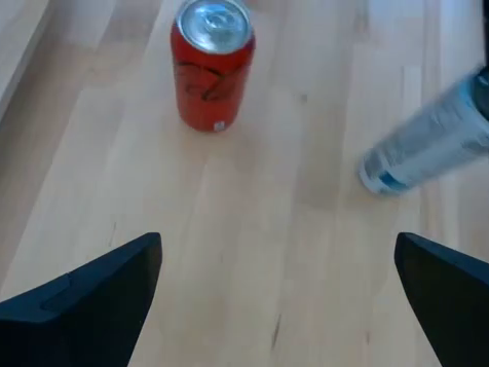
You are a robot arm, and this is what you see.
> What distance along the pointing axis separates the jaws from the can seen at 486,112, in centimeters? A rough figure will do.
12 cm
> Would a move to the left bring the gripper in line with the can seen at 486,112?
no
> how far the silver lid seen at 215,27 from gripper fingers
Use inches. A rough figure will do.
7 in
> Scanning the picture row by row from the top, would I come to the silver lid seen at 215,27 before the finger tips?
yes
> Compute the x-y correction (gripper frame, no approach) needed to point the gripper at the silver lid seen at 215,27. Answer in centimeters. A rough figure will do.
left: 3 cm / up: 8 cm
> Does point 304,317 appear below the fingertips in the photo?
yes
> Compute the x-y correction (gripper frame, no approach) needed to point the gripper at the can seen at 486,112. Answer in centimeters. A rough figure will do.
right: 15 cm / up: 3 cm
